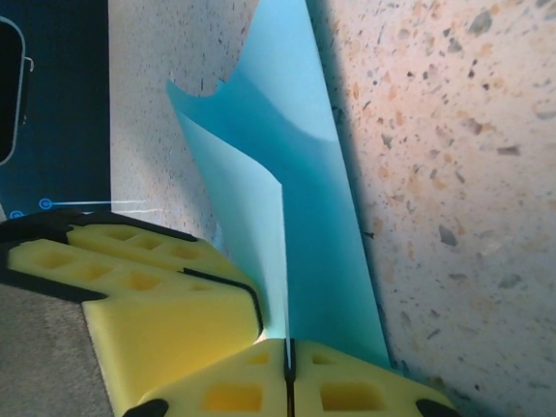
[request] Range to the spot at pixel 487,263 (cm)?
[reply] 6.0 centimetres.
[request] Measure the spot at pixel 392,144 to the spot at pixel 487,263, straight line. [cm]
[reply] About 3.0 centimetres, straight-line.
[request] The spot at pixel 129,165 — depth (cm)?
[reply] The depth is 39.3 centimetres.
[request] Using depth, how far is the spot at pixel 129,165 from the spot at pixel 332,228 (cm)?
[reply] Close to 34.6 centimetres.
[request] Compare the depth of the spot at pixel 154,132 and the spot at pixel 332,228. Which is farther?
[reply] It would be the spot at pixel 154,132.
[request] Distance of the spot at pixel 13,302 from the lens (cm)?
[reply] It's 7.9 centimetres away.
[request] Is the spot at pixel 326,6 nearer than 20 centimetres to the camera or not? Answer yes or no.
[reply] Yes.
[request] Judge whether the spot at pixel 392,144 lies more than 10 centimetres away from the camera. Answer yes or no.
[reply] No.
